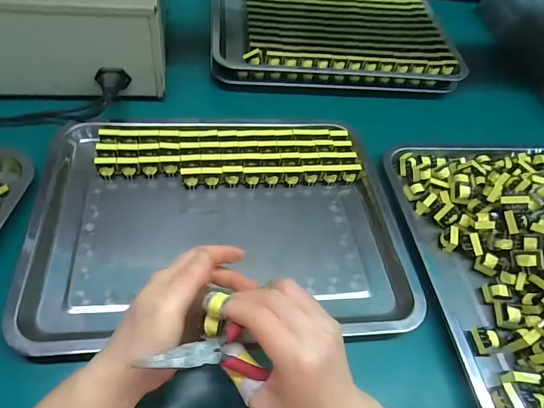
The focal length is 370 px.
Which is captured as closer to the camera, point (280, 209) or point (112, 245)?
point (112, 245)

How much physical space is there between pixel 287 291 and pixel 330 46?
44.8 centimetres

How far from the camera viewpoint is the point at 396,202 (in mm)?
453

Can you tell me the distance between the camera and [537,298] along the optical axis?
0.390 metres

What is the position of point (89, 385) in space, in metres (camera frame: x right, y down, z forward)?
(-0.119, 0.118, 0.227)

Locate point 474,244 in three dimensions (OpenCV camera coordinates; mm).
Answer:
(221, 45, 431)

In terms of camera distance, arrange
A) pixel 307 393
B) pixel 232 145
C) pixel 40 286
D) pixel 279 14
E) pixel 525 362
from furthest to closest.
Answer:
1. pixel 279 14
2. pixel 232 145
3. pixel 525 362
4. pixel 40 286
5. pixel 307 393

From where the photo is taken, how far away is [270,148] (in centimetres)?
47.3

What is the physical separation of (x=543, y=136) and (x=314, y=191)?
1.377ft

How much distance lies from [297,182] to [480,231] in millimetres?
212

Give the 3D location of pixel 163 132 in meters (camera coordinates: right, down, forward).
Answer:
(-0.140, -0.091, 0.456)

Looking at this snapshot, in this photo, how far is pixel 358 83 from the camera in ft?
1.965

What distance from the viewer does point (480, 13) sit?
79.6 cm

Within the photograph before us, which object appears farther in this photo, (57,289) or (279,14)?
(279,14)

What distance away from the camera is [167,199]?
43.1 centimetres

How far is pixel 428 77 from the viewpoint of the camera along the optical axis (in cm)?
59.5

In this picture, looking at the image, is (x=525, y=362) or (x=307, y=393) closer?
(x=307, y=393)

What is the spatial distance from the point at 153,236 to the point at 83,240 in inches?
2.86

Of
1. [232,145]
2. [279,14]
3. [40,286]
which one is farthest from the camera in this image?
[279,14]

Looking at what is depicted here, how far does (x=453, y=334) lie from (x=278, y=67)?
0.412 meters

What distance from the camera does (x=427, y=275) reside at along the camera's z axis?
1.307ft

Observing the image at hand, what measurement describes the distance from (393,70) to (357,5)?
0.163 metres

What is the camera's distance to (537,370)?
36.2 centimetres
